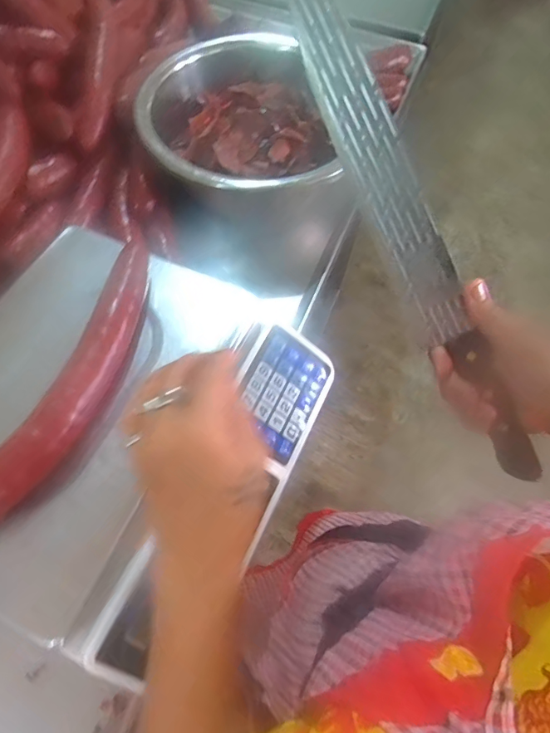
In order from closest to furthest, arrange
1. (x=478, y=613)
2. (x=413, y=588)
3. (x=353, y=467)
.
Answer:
1. (x=478, y=613)
2. (x=413, y=588)
3. (x=353, y=467)

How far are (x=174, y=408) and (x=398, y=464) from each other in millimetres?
1242

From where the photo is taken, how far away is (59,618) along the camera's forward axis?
31.9 centimetres

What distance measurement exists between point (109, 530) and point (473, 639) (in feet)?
0.827

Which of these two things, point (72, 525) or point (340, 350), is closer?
point (72, 525)

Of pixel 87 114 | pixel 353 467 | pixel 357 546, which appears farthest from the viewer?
pixel 353 467

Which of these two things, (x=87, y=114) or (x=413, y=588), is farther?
(x=87, y=114)

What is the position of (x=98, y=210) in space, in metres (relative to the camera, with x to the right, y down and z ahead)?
(-0.210, -0.185, 0.533)

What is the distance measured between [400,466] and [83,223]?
1.147 metres

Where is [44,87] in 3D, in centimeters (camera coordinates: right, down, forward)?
(-27.1, -32.7, 52.2)

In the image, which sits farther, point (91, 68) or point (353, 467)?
point (353, 467)

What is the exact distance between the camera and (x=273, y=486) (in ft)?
1.370

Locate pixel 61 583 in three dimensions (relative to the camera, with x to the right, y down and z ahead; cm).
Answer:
(-15.5, 15.8, 32.8)

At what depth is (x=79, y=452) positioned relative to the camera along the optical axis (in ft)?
1.156

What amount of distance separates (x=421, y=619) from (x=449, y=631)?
0.024m

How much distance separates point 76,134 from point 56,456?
39.4cm

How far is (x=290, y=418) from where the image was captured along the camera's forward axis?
44.6 cm

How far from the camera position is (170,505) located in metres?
0.238

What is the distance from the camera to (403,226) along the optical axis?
0.330 m

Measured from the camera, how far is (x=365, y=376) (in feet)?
5.011

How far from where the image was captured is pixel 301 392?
1.497ft

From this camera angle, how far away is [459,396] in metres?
0.366

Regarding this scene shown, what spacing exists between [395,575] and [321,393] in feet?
0.678
